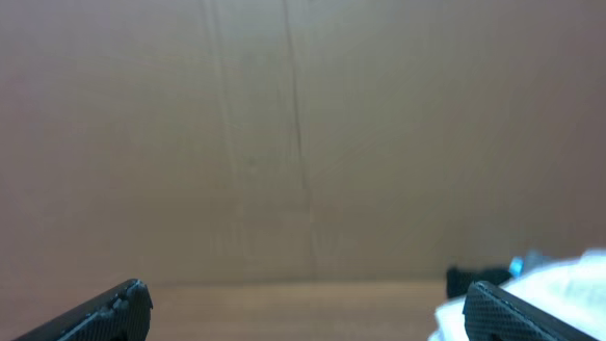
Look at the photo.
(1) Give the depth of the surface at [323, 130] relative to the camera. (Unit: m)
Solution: I'd estimate 0.641m.
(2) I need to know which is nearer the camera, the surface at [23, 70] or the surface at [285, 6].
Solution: I'd say the surface at [285, 6].
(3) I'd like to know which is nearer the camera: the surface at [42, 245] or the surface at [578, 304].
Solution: The surface at [578, 304] is closer.
